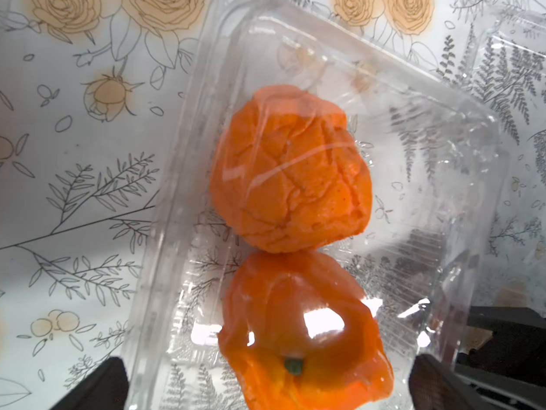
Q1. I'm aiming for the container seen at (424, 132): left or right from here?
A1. right

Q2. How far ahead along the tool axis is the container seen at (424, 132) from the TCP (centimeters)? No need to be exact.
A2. 13 centimetres

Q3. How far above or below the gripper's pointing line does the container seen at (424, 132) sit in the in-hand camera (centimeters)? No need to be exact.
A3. 4 centimetres up

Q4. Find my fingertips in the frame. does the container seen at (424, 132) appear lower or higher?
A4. higher

